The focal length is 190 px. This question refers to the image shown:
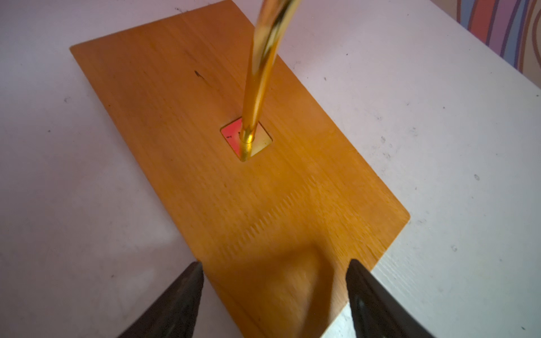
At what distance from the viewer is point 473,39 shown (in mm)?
260

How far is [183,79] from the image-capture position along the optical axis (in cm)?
12.7

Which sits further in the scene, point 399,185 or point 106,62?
point 399,185

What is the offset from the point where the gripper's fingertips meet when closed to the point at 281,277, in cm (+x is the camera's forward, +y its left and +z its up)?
(0.5, -0.6, -0.4)

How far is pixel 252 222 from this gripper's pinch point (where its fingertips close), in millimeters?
27

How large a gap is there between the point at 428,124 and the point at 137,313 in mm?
269

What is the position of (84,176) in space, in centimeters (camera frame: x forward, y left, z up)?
(11.5, 11.4, -0.6)

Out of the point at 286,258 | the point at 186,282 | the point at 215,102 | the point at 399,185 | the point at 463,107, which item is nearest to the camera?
the point at 186,282

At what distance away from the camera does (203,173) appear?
110 mm

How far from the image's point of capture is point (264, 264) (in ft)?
0.327

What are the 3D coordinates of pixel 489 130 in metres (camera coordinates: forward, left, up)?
(0.205, -0.236, 0.036)

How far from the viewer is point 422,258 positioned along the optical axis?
0.465ft

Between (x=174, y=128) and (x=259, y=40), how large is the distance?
73 millimetres

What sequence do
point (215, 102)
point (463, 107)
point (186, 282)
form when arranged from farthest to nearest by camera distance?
point (463, 107)
point (215, 102)
point (186, 282)

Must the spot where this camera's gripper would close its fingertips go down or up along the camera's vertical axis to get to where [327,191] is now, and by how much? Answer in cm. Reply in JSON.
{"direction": "up", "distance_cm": 3.6}

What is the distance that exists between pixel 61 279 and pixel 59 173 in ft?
0.184

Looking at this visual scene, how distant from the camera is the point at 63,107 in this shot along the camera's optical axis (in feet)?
0.412

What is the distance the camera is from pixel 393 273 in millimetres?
134

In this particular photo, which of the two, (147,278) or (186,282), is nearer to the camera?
(186,282)

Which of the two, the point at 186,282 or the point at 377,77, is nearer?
the point at 186,282

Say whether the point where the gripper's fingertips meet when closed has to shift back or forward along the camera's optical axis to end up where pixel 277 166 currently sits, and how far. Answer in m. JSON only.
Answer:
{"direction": "forward", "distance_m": 0.026}

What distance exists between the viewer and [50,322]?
92 mm

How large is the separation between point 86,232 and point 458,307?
24.7 cm

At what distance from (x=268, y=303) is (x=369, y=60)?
0.226m

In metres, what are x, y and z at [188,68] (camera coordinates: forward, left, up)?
(0.130, 0.058, 0.063)

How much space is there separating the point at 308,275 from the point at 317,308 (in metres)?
0.014

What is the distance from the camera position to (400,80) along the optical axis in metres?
0.201
